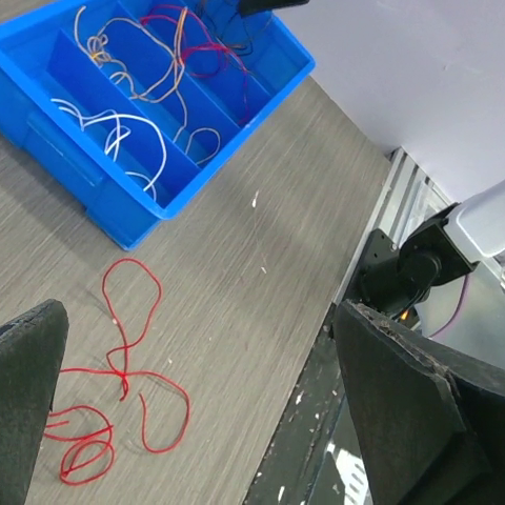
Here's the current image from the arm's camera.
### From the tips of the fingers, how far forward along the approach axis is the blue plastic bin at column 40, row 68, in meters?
Approx. 0.335 meters

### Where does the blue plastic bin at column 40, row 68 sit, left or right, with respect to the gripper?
Left

